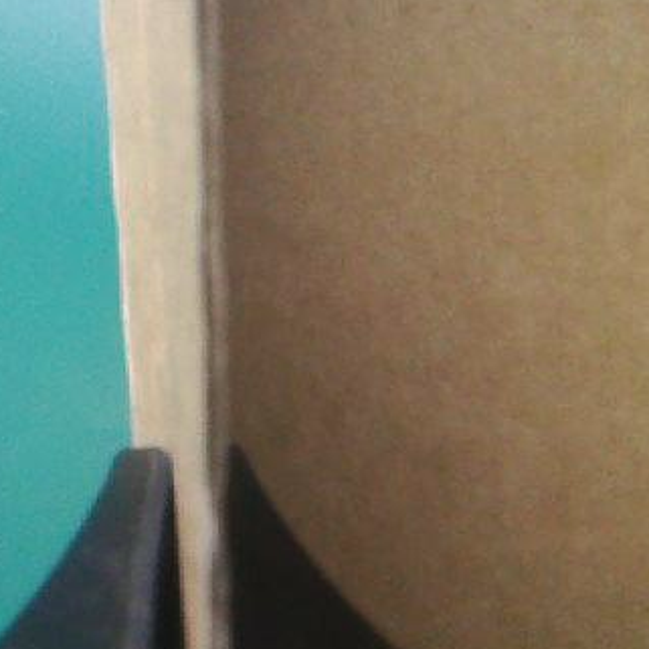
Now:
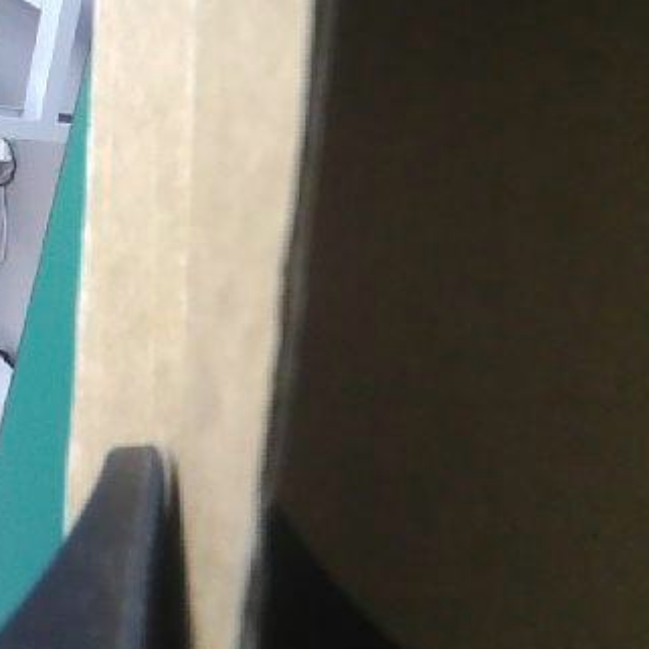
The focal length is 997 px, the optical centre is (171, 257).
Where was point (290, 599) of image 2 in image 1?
on the gripper
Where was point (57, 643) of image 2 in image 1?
on the gripper
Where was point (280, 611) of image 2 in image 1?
on the gripper
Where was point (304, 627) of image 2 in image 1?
on the gripper
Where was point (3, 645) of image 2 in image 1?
on the gripper
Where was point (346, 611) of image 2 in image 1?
on the gripper
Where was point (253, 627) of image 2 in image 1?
on the gripper
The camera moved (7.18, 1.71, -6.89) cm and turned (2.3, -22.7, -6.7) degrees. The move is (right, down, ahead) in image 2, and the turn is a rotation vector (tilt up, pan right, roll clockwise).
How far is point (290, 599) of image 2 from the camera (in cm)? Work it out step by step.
Same point in image 1: it moves with the camera, so can't triangulate
Depth by eye ≈ 8.3 cm
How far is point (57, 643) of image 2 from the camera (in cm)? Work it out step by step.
Same point in image 1: it moves with the camera, so can't triangulate
Depth by eye ≈ 7.7 cm
